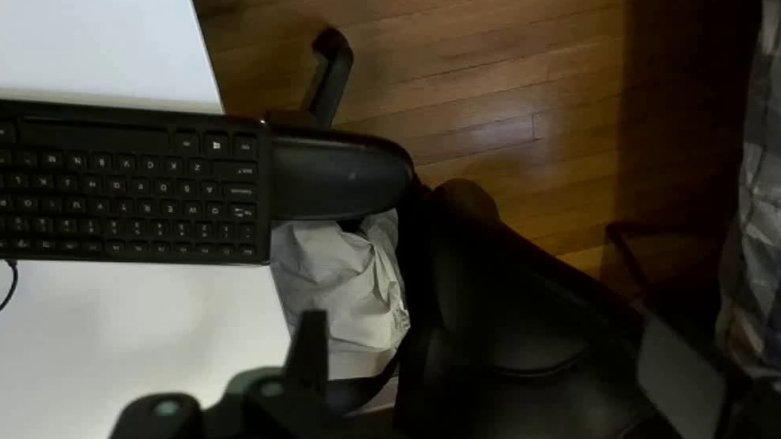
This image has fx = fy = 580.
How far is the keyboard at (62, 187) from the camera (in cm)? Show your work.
Physical size ~ 13.4 cm
Endpoints: (61, 260), (65, 105)
Apparent size = sqrt((65 - 61)**2 + (260 - 105)**2) = 155 px
Distance = focal length * physical size / apparent size = 580 * 13.4 / 155 = 50.1 cm
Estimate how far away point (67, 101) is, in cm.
47.1
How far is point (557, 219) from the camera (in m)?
1.486
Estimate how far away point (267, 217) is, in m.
0.524
